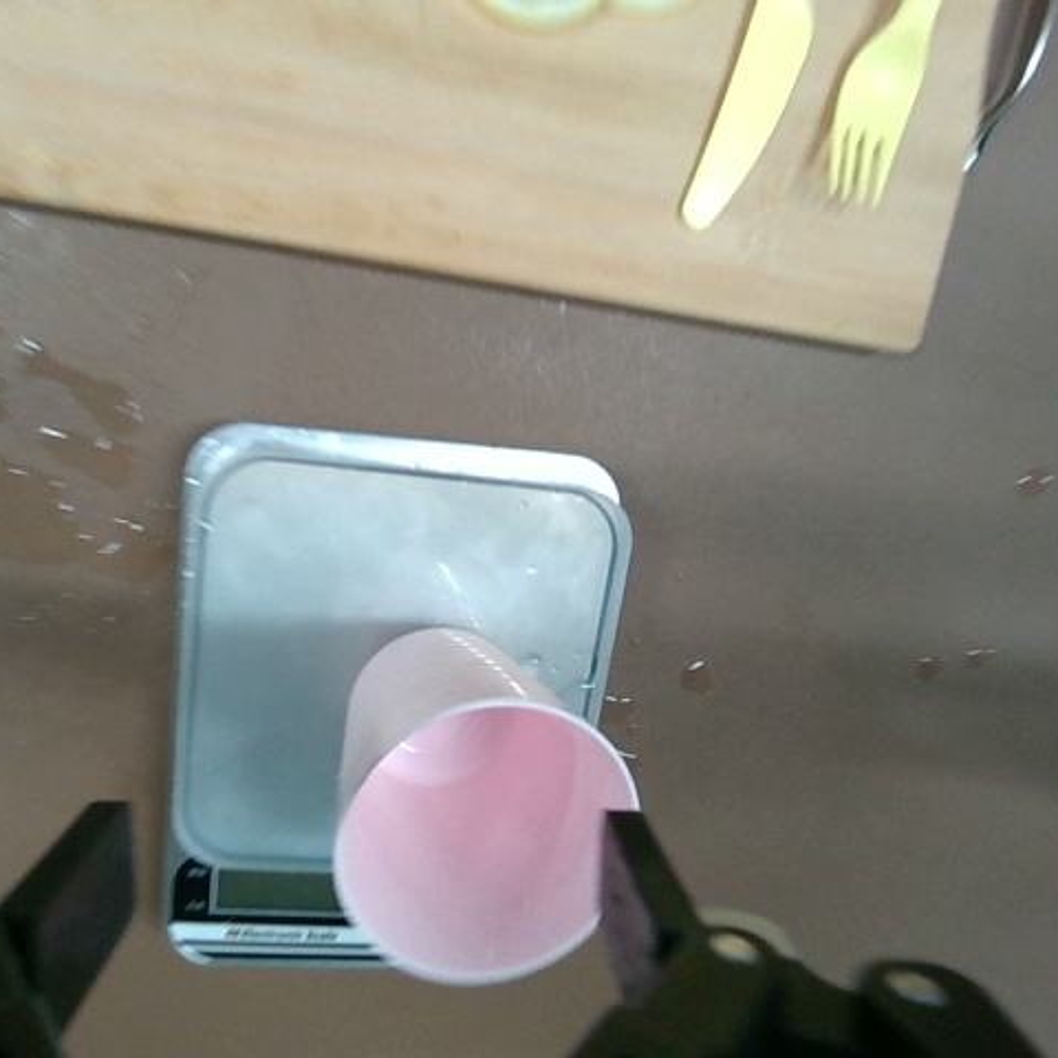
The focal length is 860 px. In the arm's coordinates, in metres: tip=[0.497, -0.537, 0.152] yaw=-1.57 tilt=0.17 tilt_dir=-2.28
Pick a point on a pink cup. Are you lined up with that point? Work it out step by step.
Pink cup: at (481, 787)
Where the gripper would land: (341, 658)
Gap right in the picture ≈ 0.045 m
Gap up in the picture ≈ -0.044 m
Picture right, in the arm's axes = (cos(yaw), sin(yaw)) = (cos(-1.57), sin(-1.57)) = (0.001, -1.000)
Picture up, in the arm's axes = (-sin(yaw), cos(yaw)) = (1.000, 0.001)
Move = gap right · picture right + gap up · picture up = 0.045 · (0.001, -1.000) + (-0.044) · (1.000, 0.001) = (-0.044, -0.045) m
New position = tip + move = (0.497, -0.537) + (-0.044, -0.045) = (0.453, -0.582) m
Distance to move = √((-0.044)² + (-0.045)²) = 0.063 m
Lined up (within 0.02 m)? 0.063 ≥ 0.02, so no
